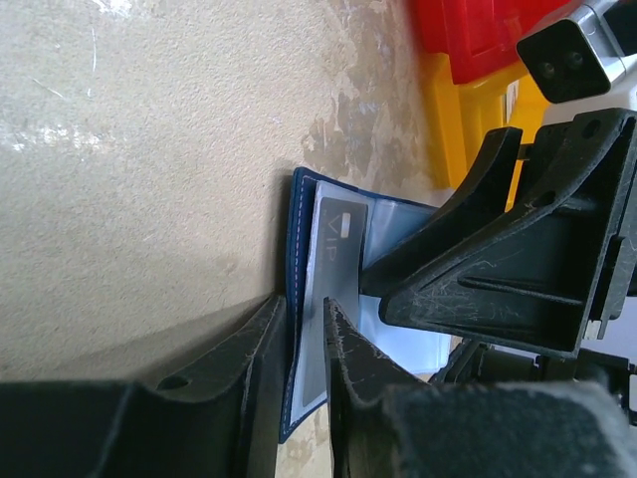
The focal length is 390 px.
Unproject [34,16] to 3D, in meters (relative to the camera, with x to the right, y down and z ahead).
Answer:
(-0.058, -0.045, 0.077)

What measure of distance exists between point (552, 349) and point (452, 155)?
0.177 meters

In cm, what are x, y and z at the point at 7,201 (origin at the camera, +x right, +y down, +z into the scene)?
(-6.3, -0.8, 7.7)

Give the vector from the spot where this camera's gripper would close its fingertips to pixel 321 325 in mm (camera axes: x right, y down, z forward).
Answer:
(7, 11, 18)

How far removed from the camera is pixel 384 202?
0.201 meters

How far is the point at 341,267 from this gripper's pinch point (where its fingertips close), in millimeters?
35

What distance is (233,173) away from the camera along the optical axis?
125 millimetres

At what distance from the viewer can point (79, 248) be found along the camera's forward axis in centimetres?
8.9

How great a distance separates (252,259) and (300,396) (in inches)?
2.46

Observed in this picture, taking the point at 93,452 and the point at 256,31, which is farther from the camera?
the point at 256,31

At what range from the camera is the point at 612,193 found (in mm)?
148

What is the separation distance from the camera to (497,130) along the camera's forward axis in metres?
0.216

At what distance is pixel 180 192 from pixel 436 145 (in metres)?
0.226

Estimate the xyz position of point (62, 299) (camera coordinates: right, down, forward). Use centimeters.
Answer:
(-6.0, 1.3, 8.7)

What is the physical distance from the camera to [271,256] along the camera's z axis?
0.146 metres

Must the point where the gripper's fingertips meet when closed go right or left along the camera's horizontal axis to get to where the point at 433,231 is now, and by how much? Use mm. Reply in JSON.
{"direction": "right", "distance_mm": 65}

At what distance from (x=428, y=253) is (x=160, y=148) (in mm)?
145

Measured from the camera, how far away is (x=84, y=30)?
8.5 centimetres

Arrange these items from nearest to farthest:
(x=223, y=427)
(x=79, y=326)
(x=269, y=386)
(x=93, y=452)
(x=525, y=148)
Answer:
1. (x=93, y=452)
2. (x=223, y=427)
3. (x=79, y=326)
4. (x=269, y=386)
5. (x=525, y=148)

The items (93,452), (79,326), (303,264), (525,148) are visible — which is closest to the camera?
(93,452)

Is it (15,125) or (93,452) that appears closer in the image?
(93,452)

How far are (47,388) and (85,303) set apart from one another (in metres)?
0.067

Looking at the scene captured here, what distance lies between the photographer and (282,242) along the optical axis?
15.0cm

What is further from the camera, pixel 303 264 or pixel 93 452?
pixel 303 264

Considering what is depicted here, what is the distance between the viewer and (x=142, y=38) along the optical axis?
95 mm

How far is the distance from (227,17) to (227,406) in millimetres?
109

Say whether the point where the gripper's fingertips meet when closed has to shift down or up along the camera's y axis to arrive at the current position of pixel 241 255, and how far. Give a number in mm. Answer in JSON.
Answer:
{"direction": "up", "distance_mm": 20}
